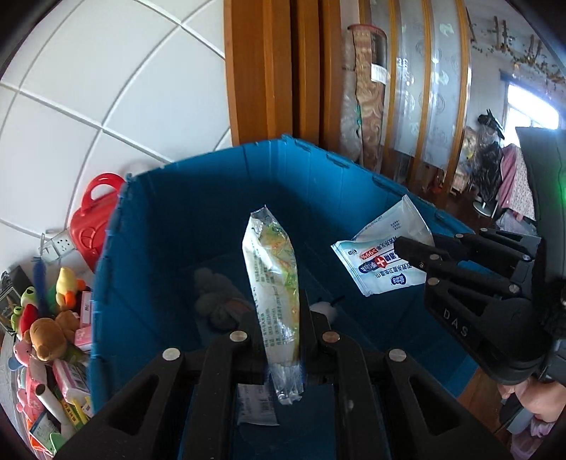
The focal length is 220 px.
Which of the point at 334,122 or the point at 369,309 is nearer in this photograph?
the point at 369,309

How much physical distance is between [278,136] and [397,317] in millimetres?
650

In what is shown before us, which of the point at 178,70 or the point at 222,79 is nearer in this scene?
the point at 178,70

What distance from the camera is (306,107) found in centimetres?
69.3

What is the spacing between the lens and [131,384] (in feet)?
0.153

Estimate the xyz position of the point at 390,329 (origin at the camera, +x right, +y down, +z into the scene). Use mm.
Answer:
(194, 163, 335)

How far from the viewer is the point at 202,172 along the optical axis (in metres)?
0.458

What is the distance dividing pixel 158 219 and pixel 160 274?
0.564 feet

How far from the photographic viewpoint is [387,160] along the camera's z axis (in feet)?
3.789

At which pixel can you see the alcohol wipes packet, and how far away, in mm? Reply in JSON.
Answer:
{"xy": [380, 258], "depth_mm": 187}

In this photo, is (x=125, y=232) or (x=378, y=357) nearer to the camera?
(x=378, y=357)

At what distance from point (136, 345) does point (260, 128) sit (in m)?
0.709

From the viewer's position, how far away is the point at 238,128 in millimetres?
631

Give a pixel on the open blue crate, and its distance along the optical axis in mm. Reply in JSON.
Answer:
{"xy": [149, 248], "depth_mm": 328}

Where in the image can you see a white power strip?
(58, 244)

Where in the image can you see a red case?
(94, 219)

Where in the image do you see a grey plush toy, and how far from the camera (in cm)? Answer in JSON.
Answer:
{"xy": [216, 297], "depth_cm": 41.9}

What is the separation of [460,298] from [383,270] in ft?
0.357

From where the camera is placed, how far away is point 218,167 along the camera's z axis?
47.0 cm

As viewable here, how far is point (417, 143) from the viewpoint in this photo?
3.109 feet

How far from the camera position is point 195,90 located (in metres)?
0.551

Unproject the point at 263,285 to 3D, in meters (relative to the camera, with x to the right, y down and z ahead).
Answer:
(-0.008, 0.019, 0.087)
